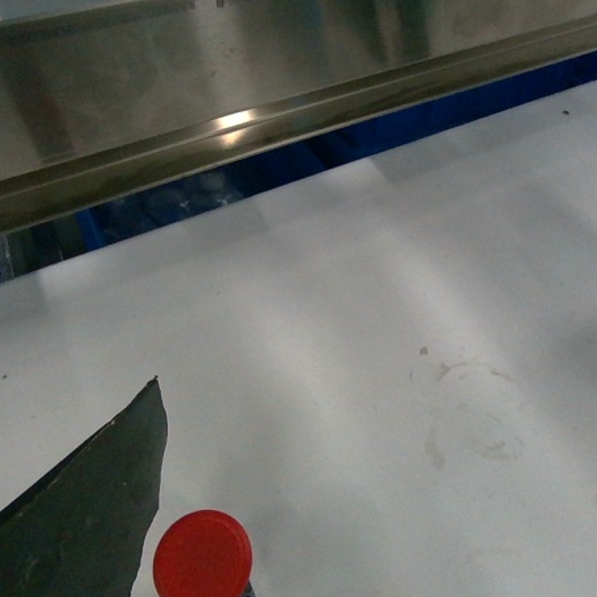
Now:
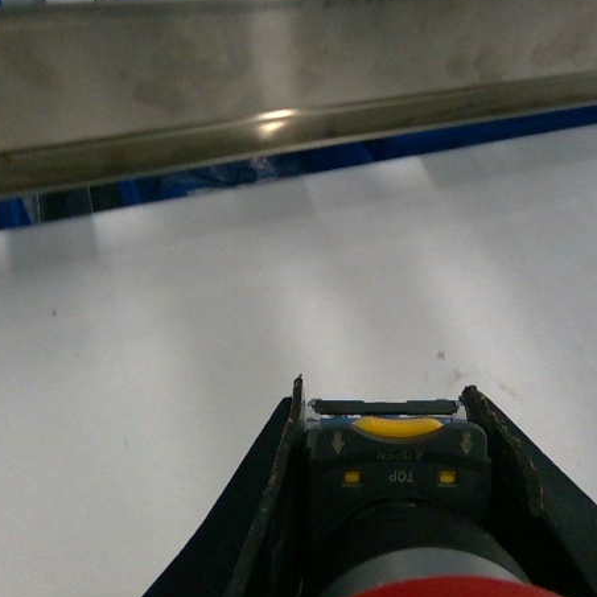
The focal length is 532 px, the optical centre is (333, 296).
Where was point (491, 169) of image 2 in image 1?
[446, 157]
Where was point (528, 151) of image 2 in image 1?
[481, 133]
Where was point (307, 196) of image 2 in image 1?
[258, 213]
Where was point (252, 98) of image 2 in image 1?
[167, 112]
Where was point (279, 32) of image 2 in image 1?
[176, 36]
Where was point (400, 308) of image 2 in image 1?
[373, 310]
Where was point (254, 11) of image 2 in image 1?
[143, 18]
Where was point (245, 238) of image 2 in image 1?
[200, 267]
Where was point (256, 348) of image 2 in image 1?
[226, 376]
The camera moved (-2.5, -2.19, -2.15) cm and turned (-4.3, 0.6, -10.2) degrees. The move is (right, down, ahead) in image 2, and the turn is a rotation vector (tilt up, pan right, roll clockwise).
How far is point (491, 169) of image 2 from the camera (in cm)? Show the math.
Same point in image 1: (446, 157)
Lens distortion: small
With the camera's turn undone = (446, 157) rotated by (4.3, -0.6, 10.2) degrees = (469, 136)
Shift in y = 136 - 169 = -33 px
Pixels from centre = 136 - 296 = -160 px
Depth = (focal length * move down - pixels from centre * move ahead) / shift = (532 * (-2.19) - (-160) * (-2.15)) / (-33) = (-1165.08 - 344) / (-33) = -1509.08 / (-33) = 45.7 cm
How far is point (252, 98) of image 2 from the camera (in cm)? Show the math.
Same point in image 1: (167, 112)
Lens distortion: small
With the camera's turn undone = (167, 112) rotated by (4.3, -0.6, 10.2) degrees = (196, 37)
Shift in y = 37 - 98 = -61 px
Pixels from centre = 37 - 296 = -259 px
Depth = (focal length * move down - pixels from centre * move ahead) / shift = (532 * (-2.19) - (-259) * (-2.15)) / (-61) = (-1165.08 - 556.85) / (-61) = -1721.93 / (-61) = 28.2 cm
